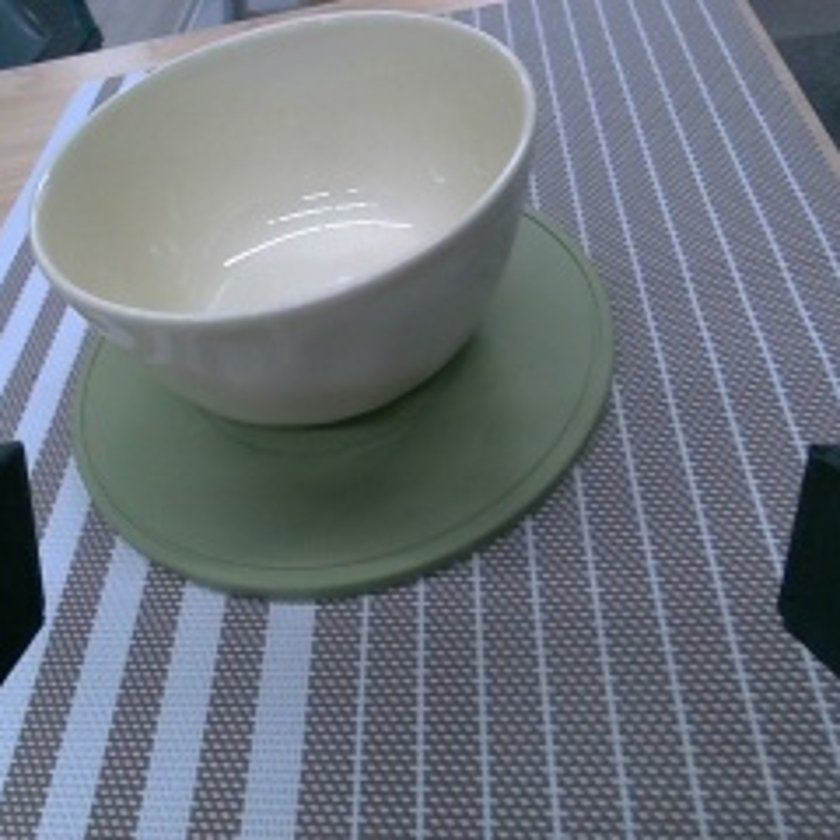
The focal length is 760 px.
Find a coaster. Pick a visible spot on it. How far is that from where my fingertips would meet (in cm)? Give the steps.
Where the fingertips would meet: at (405, 463), depth: about 11.2 cm
Coaster: at (393, 488), depth: about 18.9 cm
Ahead = object depth - fingertip depth = 18.9 - 11.2 = 7.7 cm
Right of the fingertips: about 0.3 cm
Down from the fingertips: about 1.1 cm
Total distance = sqrt(ahead^2 + right^2 + down^2) = sqrt(7.7^2 + 0.3^2 + 1.1^2) = 7.8 cm
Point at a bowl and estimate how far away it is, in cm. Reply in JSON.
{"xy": [292, 211], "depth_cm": 24.3}
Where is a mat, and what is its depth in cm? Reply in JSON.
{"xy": [726, 351], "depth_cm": 19.9}
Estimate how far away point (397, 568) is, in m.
0.176
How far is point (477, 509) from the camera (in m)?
0.181
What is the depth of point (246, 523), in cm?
19.2
